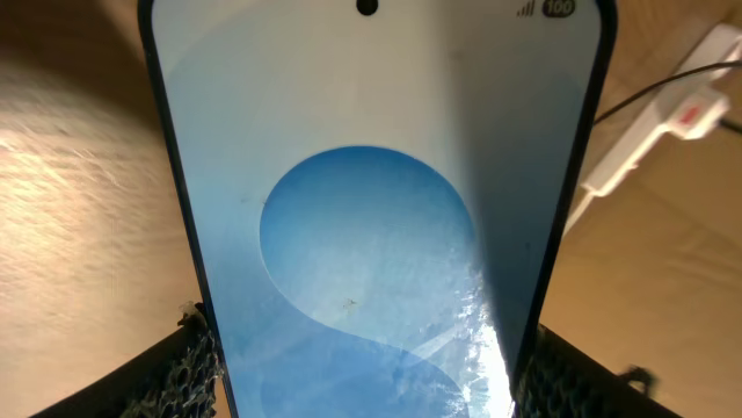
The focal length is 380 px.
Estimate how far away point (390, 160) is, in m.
0.07
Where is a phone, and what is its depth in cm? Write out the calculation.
Location: (377, 122)
Edge pixels: (182, 209), (567, 209)
Span in pixels = 567 - 182 = 385 px
Actual span ≈ 7.7 cm
Distance = focal length · actual span / span in pixels = 380 · 7.7 / 385 = 7.6 cm
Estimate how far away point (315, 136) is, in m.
0.07
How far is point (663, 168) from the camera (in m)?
0.76
